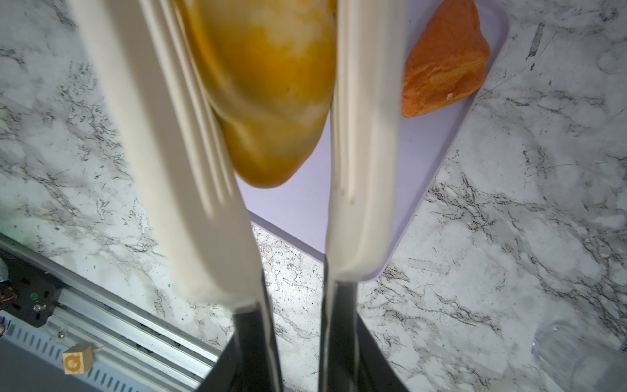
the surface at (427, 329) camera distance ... 30.7 centimetres
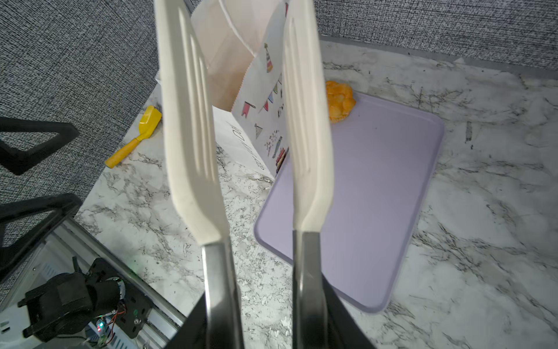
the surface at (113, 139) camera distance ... 63.9 centimetres
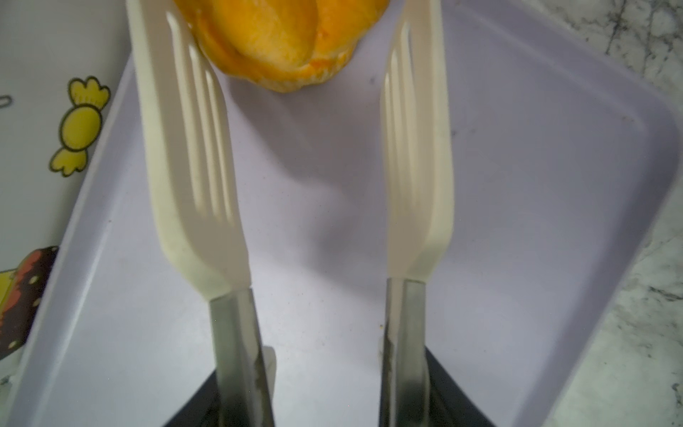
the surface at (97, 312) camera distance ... 12.4 centimetres
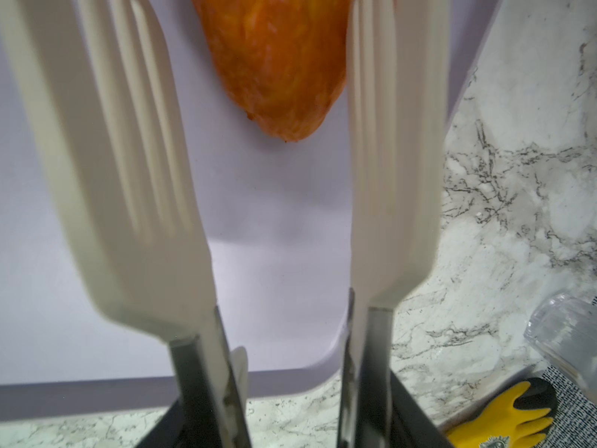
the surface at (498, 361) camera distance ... 28.3 centimetres
